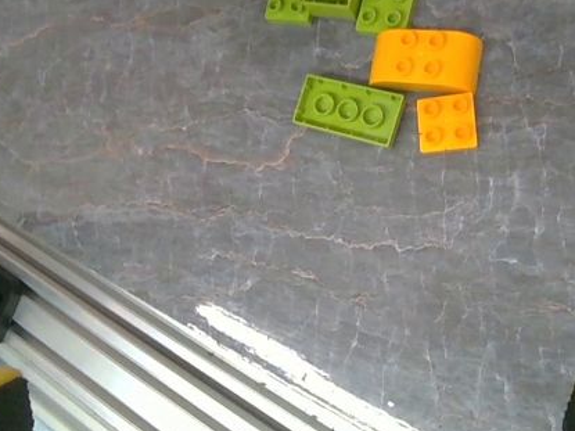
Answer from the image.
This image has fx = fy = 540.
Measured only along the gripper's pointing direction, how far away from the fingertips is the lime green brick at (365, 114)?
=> 0.246m
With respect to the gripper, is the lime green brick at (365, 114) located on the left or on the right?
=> right
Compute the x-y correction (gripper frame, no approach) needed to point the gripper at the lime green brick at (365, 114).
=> right: 0.042m; down: 0.030m
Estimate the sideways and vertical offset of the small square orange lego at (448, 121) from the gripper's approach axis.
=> right: 0.087m; down: 0.027m
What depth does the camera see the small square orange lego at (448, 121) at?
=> 0.308m
